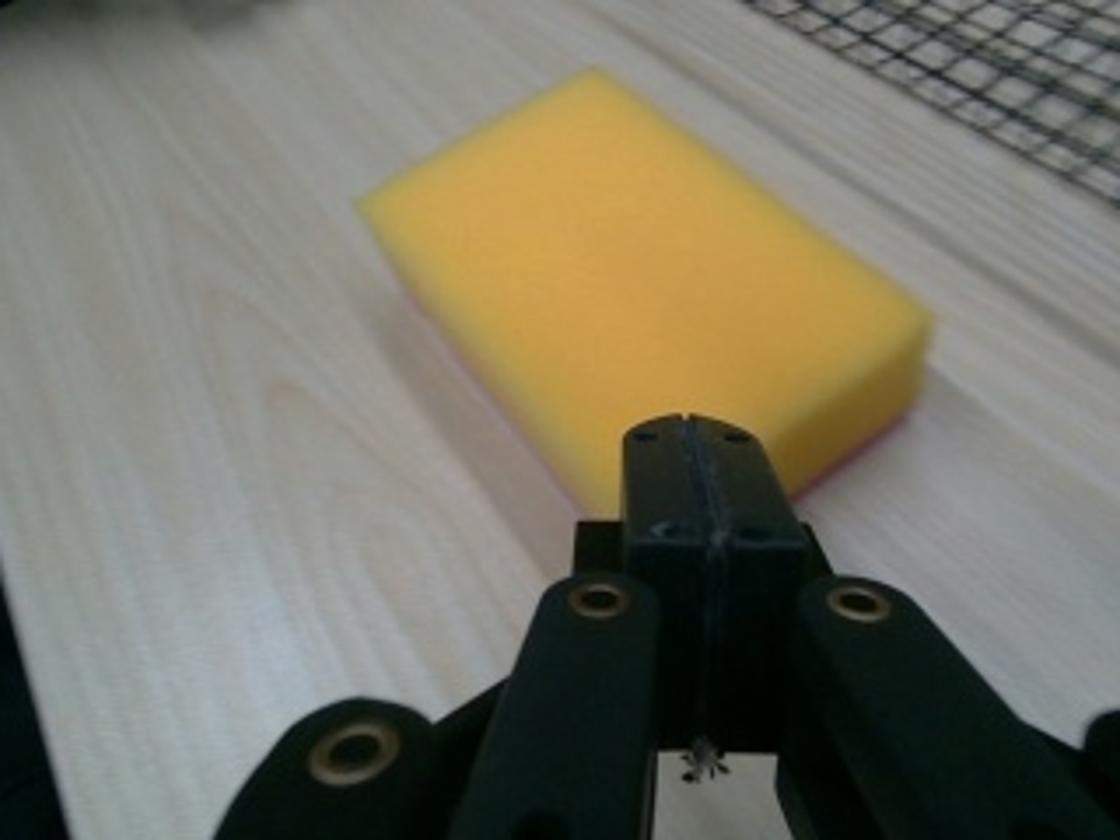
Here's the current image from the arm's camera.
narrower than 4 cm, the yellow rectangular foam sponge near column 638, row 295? No.
